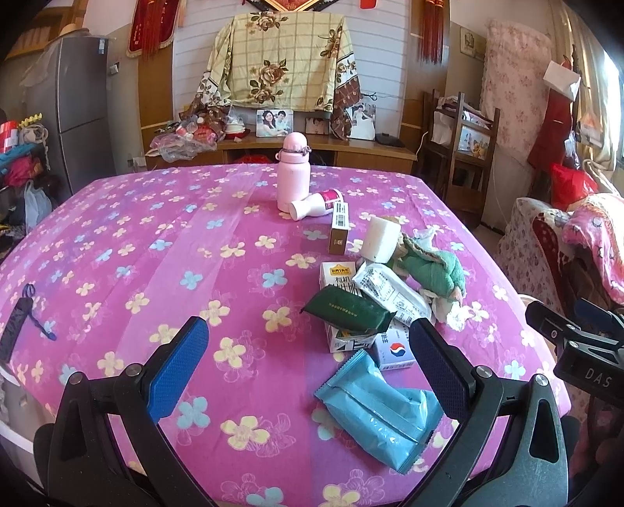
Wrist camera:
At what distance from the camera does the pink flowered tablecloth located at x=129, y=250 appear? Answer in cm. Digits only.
37.4
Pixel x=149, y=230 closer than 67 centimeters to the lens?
Yep
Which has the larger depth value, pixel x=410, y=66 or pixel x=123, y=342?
pixel x=410, y=66
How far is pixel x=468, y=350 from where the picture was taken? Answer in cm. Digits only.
24.5
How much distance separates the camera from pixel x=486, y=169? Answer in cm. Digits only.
122.9
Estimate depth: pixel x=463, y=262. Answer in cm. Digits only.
39.7
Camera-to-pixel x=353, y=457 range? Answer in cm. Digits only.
15.5
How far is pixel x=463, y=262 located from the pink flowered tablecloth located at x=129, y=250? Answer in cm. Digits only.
65.0
